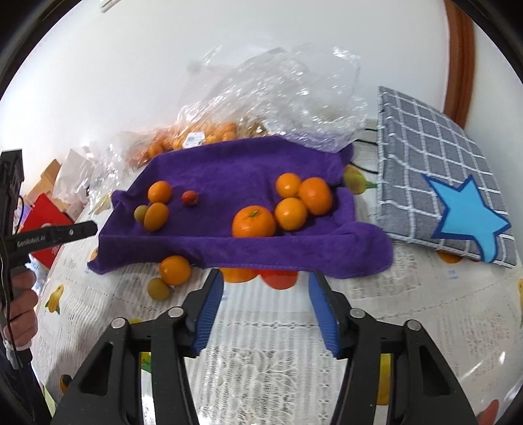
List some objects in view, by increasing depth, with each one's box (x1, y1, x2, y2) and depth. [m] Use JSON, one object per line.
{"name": "orange fruit", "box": [159, 255, 191, 286], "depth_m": 0.181}
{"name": "orange fruit", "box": [258, 270, 298, 290], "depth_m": 0.186}
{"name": "orange fruit", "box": [232, 205, 276, 237], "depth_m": 0.188}
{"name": "orange fruit", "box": [220, 268, 258, 283], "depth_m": 0.196}
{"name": "orange fruit", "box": [274, 197, 308, 231], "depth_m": 0.199}
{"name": "orange fruit", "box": [298, 177, 333, 216], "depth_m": 0.201}
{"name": "orange fruit", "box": [275, 173, 302, 199], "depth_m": 0.230}
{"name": "orange fruit", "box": [143, 202, 169, 232], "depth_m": 0.239}
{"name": "small red fruit", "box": [181, 190, 199, 206], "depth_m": 0.259}
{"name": "orange fruit", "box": [147, 181, 172, 203], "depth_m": 0.273}
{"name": "clear plastic bag", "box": [170, 45, 366, 152], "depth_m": 0.288}
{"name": "purple towel", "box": [88, 137, 393, 278], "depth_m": 0.299}
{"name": "orange fruit", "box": [222, 131, 238, 141], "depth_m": 0.377}
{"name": "orange fruit", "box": [216, 122, 238, 133], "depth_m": 0.381}
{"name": "orange fruit", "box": [147, 142, 163, 159], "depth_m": 0.415}

